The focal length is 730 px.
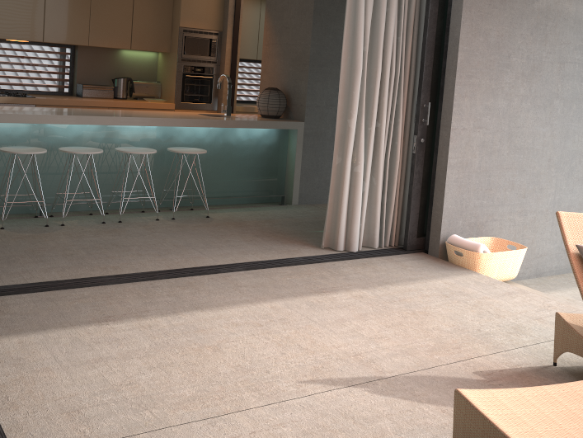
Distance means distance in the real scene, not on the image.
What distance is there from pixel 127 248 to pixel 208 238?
0.75m

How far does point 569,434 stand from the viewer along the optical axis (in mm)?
2703

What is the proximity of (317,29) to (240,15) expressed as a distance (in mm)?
1929

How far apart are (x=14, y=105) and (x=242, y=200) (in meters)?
2.79

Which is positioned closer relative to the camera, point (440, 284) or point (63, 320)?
point (63, 320)

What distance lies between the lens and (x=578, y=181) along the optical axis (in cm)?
702

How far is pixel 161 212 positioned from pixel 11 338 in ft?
10.6

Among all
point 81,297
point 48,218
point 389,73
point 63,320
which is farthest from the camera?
point 48,218

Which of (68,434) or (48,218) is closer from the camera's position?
(68,434)

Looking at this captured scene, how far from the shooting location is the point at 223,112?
7469 millimetres

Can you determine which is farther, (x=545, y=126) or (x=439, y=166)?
(x=545, y=126)

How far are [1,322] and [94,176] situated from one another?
2.91 metres

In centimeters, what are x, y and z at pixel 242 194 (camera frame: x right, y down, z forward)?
(-51, -27, 772)

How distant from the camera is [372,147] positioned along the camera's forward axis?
6004 mm

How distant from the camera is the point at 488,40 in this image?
5.97 m

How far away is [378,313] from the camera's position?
469 cm

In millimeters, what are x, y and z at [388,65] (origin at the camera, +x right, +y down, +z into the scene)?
(802, -1260, 5888)

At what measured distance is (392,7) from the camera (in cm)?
580

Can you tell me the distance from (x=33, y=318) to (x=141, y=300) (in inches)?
26.1

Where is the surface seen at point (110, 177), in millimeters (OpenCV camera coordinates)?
(-1705, -392, 6890)

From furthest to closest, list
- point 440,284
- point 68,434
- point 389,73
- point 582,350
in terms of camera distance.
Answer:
point 389,73 > point 440,284 > point 582,350 > point 68,434

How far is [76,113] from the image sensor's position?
261 inches

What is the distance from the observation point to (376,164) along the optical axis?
6.08m
